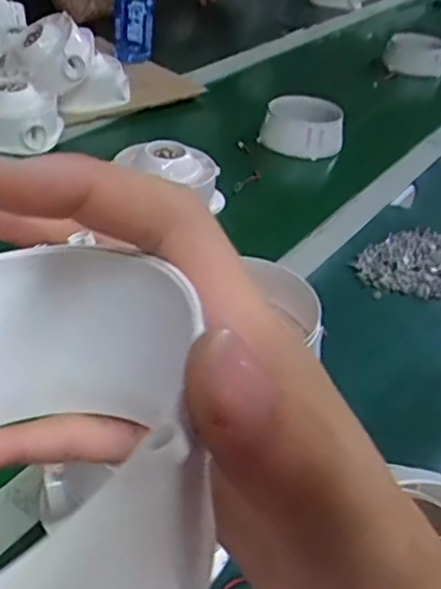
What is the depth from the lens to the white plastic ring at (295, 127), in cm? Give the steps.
Edges: (259, 128), (343, 128)
True size across the view ≈ 13.1 cm
Size in the image = 343 - 259 = 84 px
Focal length ≈ 640 px
Distance = focal length · true size / size in the image = 640 · 13.1 / 84 = 99.8 cm
